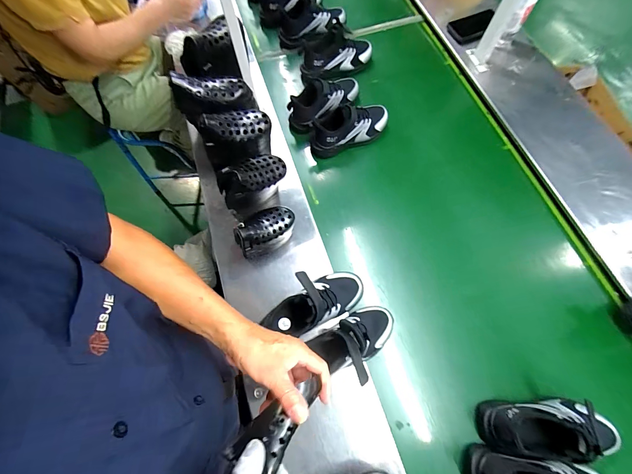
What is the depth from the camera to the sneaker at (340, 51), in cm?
81.3
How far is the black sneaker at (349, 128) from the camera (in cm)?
71.9
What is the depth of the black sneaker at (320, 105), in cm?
76.0
